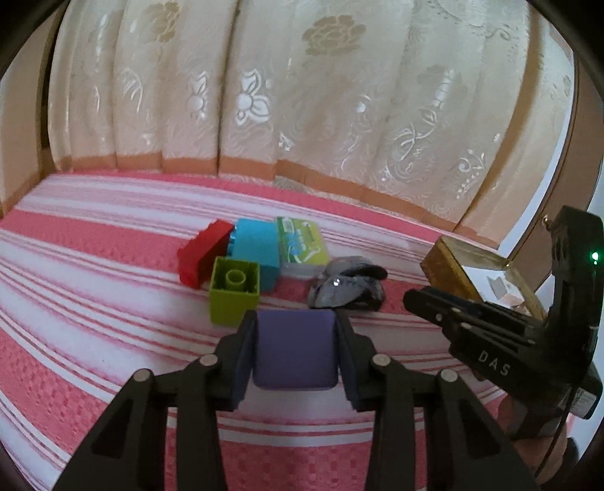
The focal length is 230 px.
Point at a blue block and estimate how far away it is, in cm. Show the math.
Location: (256, 239)
Edge pixels: (231, 252), (279, 257)
Span in pixels = √((279 − 231)² + (257 − 252)²) = 48 px
Actual span ≈ 4.0 cm
Distance from the camera = focal length × actual span / span in pixels = 230 × 4.0 / 48 = 19.2 cm
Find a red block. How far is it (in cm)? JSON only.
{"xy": [196, 258], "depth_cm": 16.1}
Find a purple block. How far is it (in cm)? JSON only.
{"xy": [296, 357], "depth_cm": 10.1}
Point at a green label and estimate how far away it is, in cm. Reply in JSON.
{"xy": [301, 241], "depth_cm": 22.3}
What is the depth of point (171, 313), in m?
0.155
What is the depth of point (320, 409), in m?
0.131
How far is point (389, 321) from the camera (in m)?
0.208
